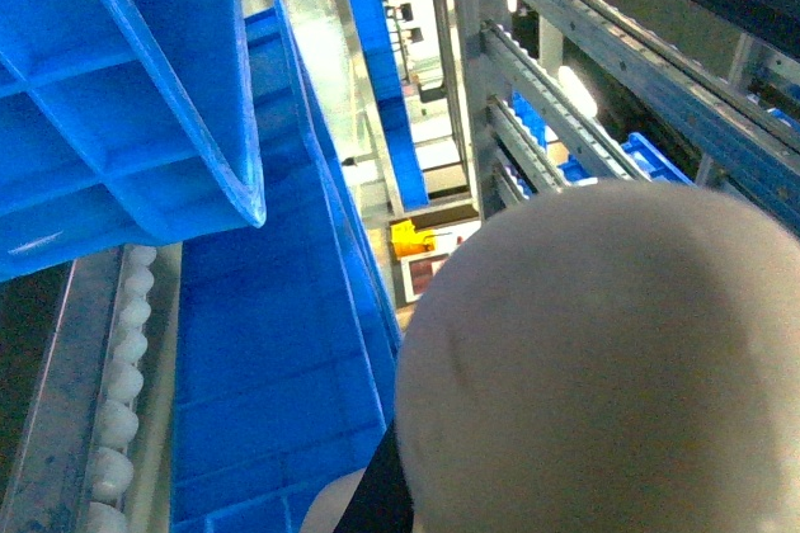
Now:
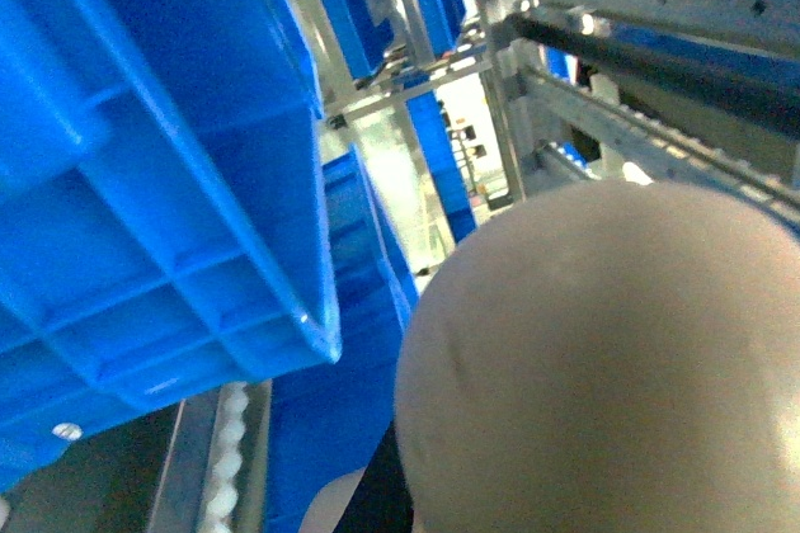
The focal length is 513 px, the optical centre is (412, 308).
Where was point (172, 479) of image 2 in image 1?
[62, 360]
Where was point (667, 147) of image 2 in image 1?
[622, 38]
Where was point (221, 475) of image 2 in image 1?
[123, 357]
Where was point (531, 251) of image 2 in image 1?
moved
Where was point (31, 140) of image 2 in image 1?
out of view
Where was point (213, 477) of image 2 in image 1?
[114, 360]
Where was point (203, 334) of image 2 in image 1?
[85, 175]
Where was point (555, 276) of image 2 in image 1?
moved
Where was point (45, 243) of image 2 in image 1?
out of view
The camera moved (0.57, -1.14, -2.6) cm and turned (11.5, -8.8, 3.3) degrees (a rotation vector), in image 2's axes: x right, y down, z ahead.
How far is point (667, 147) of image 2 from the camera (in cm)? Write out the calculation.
Match in image 1: (622, 38)
Lens distortion: small
Without the rotation = (622, 38) rotated by (-11.5, 8.8, -3.3) degrees = (685, 131)
Parallax in x = 685 - 667 = 18 px
Pixels from centre = 685 - 412 = 273 px
Depth = (focal length * move right - pixels from centre * move ahead) / parallax = (513 * 0.57 - 273 * (-2.6)) / 18 = (292.41 - (-709.8)) / 18 = 1002.21 / 18 = 55.7 cm
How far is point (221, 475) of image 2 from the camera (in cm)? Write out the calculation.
Match in image 1: (123, 357)
Lens distortion: small
Without the rotation = (123, 357) rotated by (-11.5, 8.8, -3.3) degrees = (216, 471)
Parallax in x = 216 - 221 = -5 px, too small to triangulate
Estimated depth ≈ 40.0 cm
